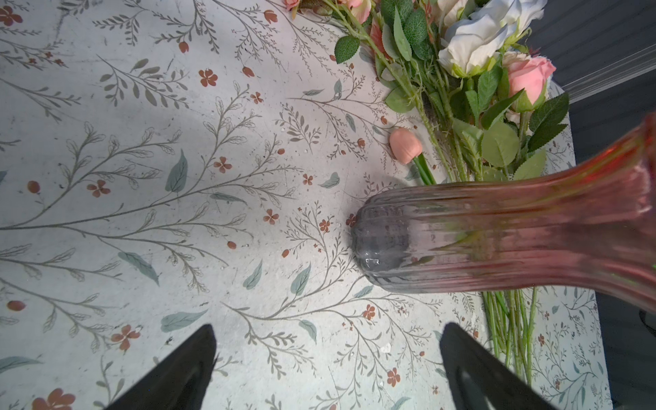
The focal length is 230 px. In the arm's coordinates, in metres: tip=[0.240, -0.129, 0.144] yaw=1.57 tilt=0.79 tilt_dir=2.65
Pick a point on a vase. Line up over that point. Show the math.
Vase: at (563, 228)
Going straight down, the gripper lands at: (262, 295)
Offset right in the picture ≈ 0.109 m
Offset up in the picture ≈ 0.043 m
Picture right, in the arm's axes = (cos(yaw), sin(yaw)) = (cos(1.57), sin(1.57)) = (0.001, 1.000)
Picture up, in the arm's axes = (-sin(yaw), cos(yaw)) = (-1.000, 0.001)
Move = offset right × picture right + offset up × picture up = 0.109 × (0.001, 1.000) + 0.043 × (-1.000, 0.001) = (-0.043, 0.109) m
Target = tip + move = (0.240, -0.129) + (-0.043, 0.109) = (0.197, -0.020) m
Distance to move = √((-0.043)² + 0.109²) = 0.117 m
Lined up before moving (within 0.02 m)? 0.117 ≥ 0.02, so no
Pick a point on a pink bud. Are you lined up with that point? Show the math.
Pink bud: at (404, 142)
Going straight down, the gripper lands at: (262, 295)
Offset right in the picture ≈ 0.153 m
Offset up in the picture ≈ 0.158 m
Picture right, in the arm's axes = (cos(yaw), sin(yaw)) = (cos(1.57), sin(1.57)) = (0.001, 1.000)
Picture up, in the arm's axes = (-sin(yaw), cos(yaw)) = (-1.000, 0.001)
Move = offset right × picture right + offset up × picture up = 0.153 × (0.001, 1.000) + 0.158 × (-1.000, 0.001) = (-0.158, 0.153) m
Target = tip + move = (0.240, -0.129) + (-0.158, 0.153) = (0.082, 0.024) m
Distance to move = √((-0.158)² + 0.153²) = 0.220 m
Lined up (within 0.02 m)? 0.220 ≥ 0.02, so no
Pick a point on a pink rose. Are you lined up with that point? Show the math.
Pink rose: at (529, 71)
Going straight down, the gripper lands at: (262, 295)
Offset right in the picture ≈ 0.289 m
Offset up in the picture ≈ 0.240 m
Picture right, in the arm's axes = (cos(yaw), sin(yaw)) = (cos(1.57), sin(1.57)) = (0.001, 1.000)
Picture up, in the arm's axes = (-sin(yaw), cos(yaw)) = (-1.000, 0.001)
Move = offset right × picture right + offset up × picture up = 0.289 × (0.001, 1.000) + 0.240 × (-1.000, 0.001) = (-0.240, 0.289) m
Target = tip + move = (0.240, -0.129) + (-0.240, 0.289) = (0.000, 0.160) m
Distance to move = √((-0.240)² + 0.289²) = 0.376 m
Lined up (within 0.02 m)? 0.376 ≥ 0.02, so no
